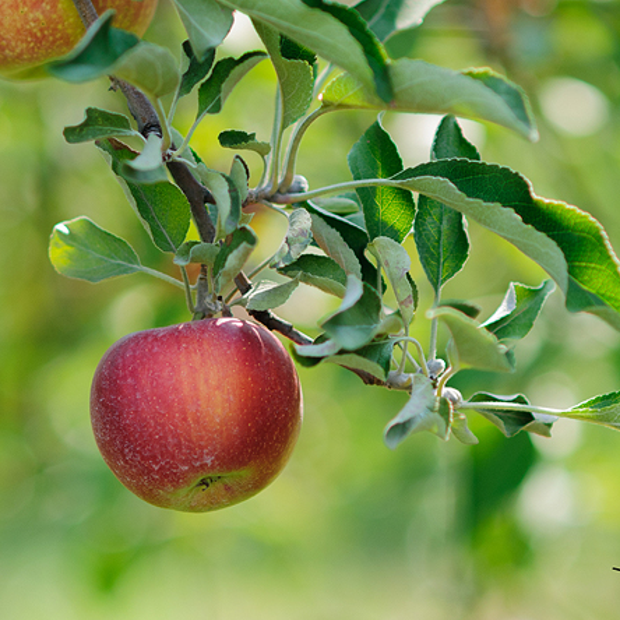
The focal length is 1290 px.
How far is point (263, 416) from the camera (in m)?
0.47
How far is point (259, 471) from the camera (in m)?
0.48
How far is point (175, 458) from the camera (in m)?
0.46
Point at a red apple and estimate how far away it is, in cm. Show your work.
Position in the image: (196, 412)
Edge pixels: (95, 429), (302, 398)
Apparent span = √((302 - 95)² + (429 - 398)²) = 209 px
Actual span ≈ 7.5 cm
Distance from the camera = focal length · actual span / apparent span = 1290 · 7.5 / 209 = 46.3 cm
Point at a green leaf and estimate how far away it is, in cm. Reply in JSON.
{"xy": [546, 243], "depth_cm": 39.8}
